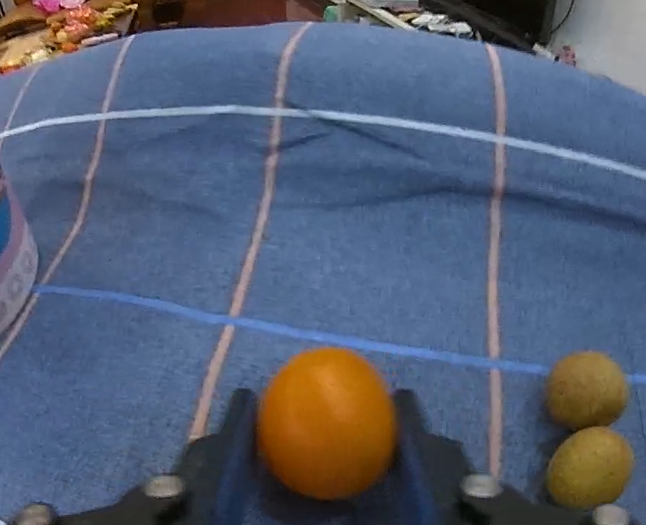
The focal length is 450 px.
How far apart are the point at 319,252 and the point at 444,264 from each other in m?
0.046

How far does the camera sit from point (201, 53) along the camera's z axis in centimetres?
18.4

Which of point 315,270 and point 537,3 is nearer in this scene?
point 315,270

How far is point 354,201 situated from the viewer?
0.170 m

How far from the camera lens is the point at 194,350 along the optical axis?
5.42 inches

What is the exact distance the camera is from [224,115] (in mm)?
178

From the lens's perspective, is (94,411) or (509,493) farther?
(94,411)

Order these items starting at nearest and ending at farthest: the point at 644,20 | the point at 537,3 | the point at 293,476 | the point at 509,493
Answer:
the point at 509,493 → the point at 293,476 → the point at 644,20 → the point at 537,3

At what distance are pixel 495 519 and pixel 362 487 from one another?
3.7 cm

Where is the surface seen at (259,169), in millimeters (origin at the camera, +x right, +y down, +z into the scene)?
(-26, -38, 176)

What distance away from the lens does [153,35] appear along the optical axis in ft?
0.638

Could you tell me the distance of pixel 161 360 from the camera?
13.4 centimetres

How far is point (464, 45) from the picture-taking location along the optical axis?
0.178m

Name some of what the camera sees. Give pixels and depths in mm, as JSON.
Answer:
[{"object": "orange", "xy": [328, 424], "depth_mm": 93}]

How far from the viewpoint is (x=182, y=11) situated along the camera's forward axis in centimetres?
251.9

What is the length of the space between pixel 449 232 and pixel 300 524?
0.376ft

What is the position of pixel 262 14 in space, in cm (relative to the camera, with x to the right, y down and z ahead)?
(-46.0, -192.3, 303.0)

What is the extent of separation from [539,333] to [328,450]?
0.096 m
